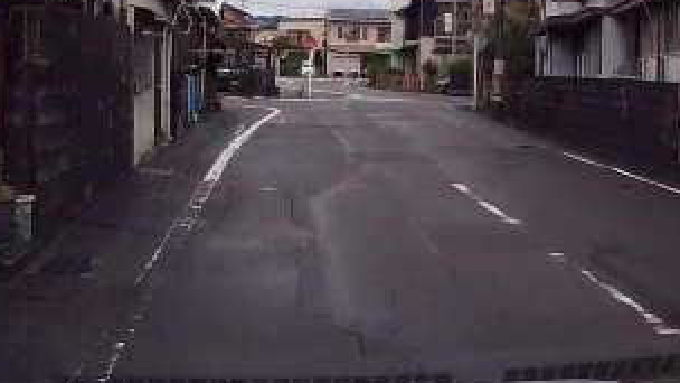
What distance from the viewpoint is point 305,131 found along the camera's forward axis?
1065 inches

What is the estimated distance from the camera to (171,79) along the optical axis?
24.6m

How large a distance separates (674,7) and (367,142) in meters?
6.80

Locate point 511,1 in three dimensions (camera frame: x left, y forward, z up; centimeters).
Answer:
(-812, 5136, 904)

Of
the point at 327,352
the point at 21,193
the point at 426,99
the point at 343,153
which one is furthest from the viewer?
the point at 426,99

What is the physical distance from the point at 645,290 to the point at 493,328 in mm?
2024

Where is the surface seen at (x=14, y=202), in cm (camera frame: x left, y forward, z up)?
(257, 847, -9)

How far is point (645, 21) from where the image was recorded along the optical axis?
23.6m

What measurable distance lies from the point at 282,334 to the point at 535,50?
34.6m

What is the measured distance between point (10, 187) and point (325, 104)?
118ft

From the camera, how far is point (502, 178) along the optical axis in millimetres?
16719

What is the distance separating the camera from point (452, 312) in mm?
7330

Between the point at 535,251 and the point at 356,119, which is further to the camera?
the point at 356,119

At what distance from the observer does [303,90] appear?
201 ft

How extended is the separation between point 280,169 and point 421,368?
1175cm

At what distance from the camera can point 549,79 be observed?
28.7 metres

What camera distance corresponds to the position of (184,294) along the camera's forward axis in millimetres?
7926

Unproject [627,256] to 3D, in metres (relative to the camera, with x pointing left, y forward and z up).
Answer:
(-2.60, 9.98, -0.58)

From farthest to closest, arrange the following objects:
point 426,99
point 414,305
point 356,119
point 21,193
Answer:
point 426,99
point 356,119
point 21,193
point 414,305

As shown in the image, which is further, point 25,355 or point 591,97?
point 591,97

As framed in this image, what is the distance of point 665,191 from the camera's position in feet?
51.3

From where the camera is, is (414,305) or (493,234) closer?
(414,305)

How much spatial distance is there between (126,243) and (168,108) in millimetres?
14350
